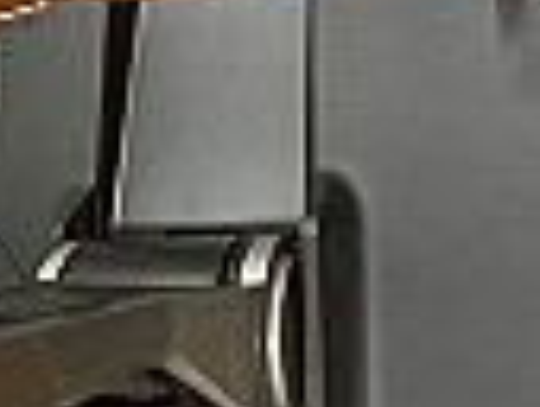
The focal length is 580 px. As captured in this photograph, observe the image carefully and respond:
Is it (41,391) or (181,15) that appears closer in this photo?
(41,391)

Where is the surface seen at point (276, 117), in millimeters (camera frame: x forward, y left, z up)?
(483, -4, 71)

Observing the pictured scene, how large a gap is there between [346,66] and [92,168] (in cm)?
22.9

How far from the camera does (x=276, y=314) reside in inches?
13.28

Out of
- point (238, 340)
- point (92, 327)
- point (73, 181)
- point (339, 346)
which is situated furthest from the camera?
point (73, 181)

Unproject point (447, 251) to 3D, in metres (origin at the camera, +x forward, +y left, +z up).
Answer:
(0.405, -0.117, -0.032)

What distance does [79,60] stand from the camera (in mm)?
513

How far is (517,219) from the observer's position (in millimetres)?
399

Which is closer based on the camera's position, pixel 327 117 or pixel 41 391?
pixel 41 391

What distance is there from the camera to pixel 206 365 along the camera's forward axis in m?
0.281

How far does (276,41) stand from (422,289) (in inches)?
9.48

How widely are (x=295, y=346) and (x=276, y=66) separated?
9.70 inches

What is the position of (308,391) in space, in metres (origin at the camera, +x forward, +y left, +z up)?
(0.374, -0.024, -0.121)

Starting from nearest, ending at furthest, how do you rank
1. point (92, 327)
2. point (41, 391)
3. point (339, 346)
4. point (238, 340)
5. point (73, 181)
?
point (41, 391) < point (92, 327) < point (238, 340) < point (339, 346) < point (73, 181)

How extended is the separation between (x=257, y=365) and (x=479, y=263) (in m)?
0.170

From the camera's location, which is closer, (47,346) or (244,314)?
(47,346)

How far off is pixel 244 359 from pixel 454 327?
6.23 inches

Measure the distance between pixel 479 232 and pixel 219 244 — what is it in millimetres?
174

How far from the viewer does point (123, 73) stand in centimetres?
52.6

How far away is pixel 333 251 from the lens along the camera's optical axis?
16.34 inches

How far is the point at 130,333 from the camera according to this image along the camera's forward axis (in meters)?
0.226

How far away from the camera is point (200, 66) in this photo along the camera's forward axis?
1.705 feet

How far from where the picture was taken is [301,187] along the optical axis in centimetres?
45.7
